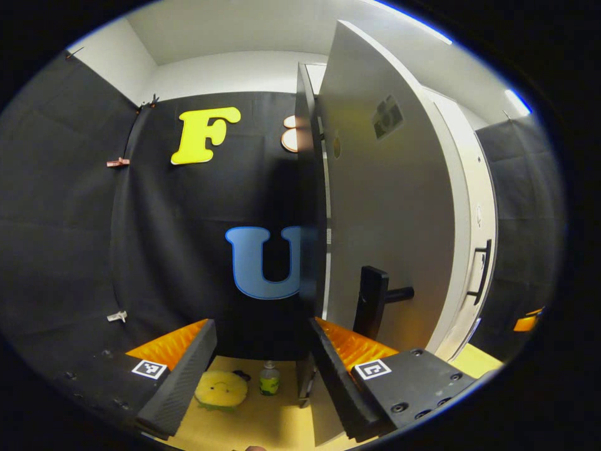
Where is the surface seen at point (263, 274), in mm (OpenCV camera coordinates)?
(-122, 190, 659)

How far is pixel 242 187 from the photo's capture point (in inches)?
26.40

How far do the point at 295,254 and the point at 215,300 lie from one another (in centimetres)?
35.4

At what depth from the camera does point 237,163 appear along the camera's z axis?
0.675 metres

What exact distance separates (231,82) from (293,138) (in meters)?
0.508

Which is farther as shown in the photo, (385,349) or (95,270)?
(95,270)

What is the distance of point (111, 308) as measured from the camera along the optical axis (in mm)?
431

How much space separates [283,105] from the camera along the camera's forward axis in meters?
0.728

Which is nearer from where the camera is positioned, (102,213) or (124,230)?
(102,213)

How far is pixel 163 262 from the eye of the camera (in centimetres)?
60.0

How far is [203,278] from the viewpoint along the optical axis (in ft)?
2.083

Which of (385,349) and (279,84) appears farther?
(279,84)

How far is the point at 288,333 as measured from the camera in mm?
660

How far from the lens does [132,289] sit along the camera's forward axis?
543 millimetres

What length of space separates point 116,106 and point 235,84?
0.580 m

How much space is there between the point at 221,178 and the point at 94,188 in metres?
0.506

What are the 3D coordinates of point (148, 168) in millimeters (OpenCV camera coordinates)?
(-594, -269, 603)

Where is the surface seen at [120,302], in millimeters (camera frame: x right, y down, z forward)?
(-688, 353, 491)

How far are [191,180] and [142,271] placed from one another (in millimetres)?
451

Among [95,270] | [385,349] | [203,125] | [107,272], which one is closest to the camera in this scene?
[385,349]

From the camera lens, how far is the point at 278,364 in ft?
2.075

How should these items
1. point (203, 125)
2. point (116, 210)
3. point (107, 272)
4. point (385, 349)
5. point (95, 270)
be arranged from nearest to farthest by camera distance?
point (385, 349) → point (95, 270) → point (107, 272) → point (116, 210) → point (203, 125)

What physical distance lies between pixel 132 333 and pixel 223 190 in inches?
31.61
